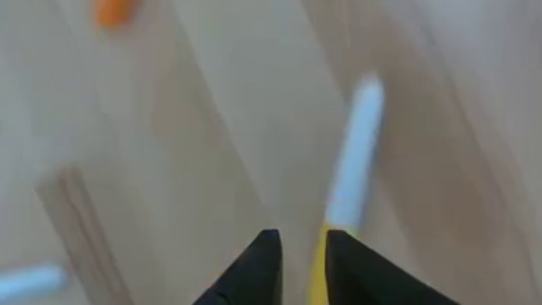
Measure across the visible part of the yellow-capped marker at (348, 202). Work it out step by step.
True size ≈ 1.3 cm
Opposite edges: (328, 197), (364, 206)
Apparent size = √((364 - 328)² + (206 - 197)²) = 37 px
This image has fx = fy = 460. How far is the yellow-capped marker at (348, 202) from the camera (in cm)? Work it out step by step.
Distance = focal length · true size / apparent size = 460 · 1.3 / 37 = 16.2 cm
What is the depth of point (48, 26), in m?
0.181
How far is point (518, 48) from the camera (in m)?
0.148
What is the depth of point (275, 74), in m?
0.165
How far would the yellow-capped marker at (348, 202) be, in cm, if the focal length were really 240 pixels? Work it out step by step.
Distance = focal length · true size / apparent size = 240 · 1.3 / 37 = 8.4 cm
